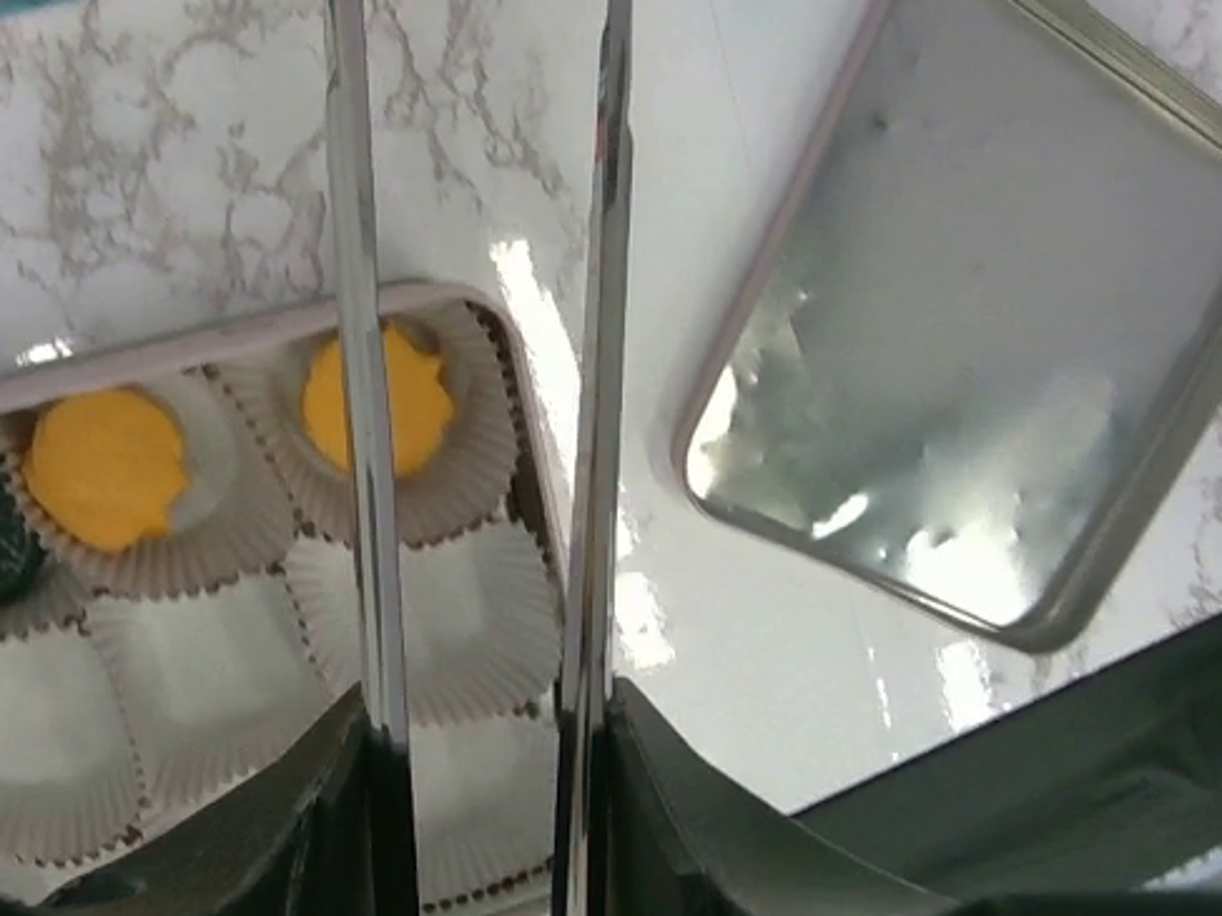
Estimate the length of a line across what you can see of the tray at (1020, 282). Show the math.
Physical size ≈ 18.9 cm
Edge pixels: (877, 583), (1128, 41)
Size in the image = √((1128 - 877)² + (583 - 41)²) = 597 px
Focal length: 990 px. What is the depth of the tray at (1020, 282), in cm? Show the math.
Distance from the camera = focal length × physical size / size in the image = 990 × 18.9 / 597 = 31.3 cm
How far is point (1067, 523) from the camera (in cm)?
36.0
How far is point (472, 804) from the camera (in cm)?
32.7
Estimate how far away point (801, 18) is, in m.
0.283
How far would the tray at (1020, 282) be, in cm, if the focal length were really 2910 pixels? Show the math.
Distance from the camera = focal length × physical size / size in the image = 2910 × 18.9 / 597 = 92.1 cm
